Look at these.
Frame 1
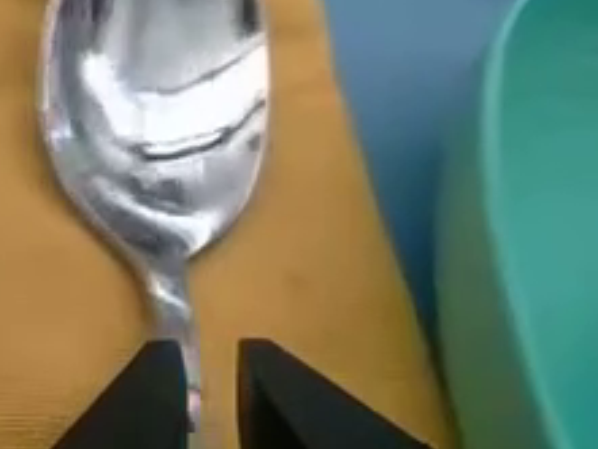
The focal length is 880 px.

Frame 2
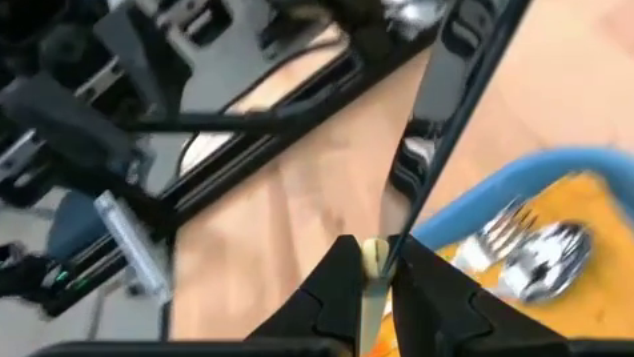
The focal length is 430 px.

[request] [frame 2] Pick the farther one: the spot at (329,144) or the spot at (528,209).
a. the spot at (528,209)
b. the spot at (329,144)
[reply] b.
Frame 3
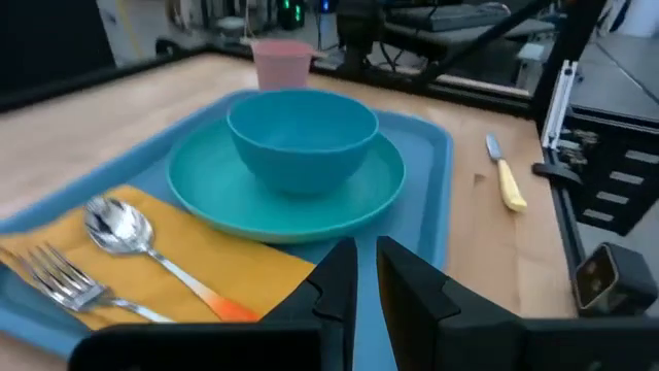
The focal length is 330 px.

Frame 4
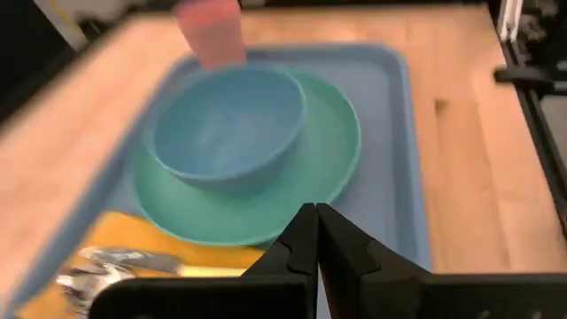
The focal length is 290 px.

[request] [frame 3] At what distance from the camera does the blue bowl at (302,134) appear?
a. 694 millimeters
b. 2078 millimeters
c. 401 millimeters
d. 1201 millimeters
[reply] c.
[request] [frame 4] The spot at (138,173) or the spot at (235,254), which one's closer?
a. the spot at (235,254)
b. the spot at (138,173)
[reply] a.
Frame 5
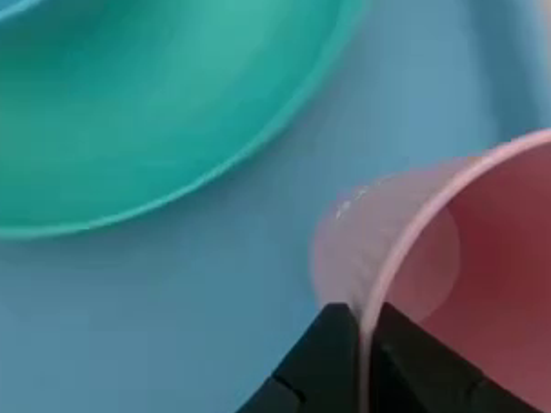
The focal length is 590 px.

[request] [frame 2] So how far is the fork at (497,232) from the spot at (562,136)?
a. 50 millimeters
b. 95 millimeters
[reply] b.
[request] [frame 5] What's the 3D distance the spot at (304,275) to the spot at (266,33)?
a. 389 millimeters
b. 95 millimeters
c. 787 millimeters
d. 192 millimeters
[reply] b.
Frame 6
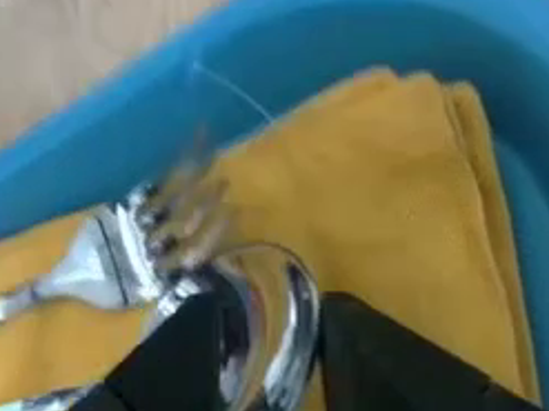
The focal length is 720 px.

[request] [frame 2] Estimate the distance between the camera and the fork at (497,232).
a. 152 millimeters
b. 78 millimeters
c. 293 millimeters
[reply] c.
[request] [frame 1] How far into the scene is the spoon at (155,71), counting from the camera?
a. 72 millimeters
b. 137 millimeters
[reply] b.
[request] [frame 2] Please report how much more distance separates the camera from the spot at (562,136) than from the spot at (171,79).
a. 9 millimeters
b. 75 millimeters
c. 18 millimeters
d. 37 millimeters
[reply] b.
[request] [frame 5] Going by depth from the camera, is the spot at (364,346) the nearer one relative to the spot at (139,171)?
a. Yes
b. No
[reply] a.
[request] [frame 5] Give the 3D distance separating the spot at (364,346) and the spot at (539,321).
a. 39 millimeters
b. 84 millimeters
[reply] b.
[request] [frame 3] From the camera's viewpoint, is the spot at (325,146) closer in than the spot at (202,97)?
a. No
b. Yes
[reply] b.
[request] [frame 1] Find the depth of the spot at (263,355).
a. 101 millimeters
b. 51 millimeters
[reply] a.
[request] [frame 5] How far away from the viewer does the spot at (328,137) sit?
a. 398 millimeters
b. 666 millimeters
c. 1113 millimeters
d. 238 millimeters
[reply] d.
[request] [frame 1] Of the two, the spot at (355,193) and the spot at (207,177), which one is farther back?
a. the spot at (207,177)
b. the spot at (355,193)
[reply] b.
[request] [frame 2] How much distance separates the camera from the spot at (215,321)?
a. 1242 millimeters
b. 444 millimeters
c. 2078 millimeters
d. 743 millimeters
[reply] b.
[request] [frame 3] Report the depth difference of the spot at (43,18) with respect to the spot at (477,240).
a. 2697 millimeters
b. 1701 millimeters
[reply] b.
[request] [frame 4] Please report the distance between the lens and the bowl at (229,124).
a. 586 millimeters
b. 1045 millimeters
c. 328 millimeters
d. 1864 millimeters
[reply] c.
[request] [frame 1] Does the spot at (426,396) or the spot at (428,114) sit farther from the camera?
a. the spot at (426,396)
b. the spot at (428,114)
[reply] b.
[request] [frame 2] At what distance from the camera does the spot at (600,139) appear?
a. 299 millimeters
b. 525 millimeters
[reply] a.
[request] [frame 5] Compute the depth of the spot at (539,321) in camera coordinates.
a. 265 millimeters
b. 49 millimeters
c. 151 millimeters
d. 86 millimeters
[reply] c.
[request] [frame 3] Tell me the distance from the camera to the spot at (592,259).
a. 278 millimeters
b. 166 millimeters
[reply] a.
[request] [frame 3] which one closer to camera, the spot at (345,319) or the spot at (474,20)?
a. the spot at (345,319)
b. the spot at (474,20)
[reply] a.
